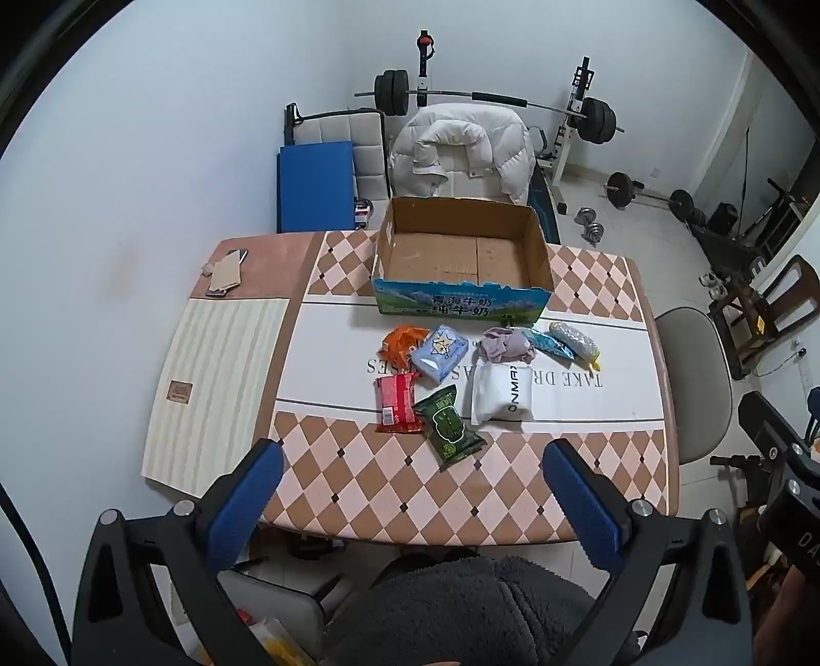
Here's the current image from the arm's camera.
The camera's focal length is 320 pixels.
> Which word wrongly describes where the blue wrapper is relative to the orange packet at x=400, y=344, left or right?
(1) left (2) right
1
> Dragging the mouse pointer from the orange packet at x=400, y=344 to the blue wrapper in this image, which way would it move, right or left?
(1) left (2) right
2
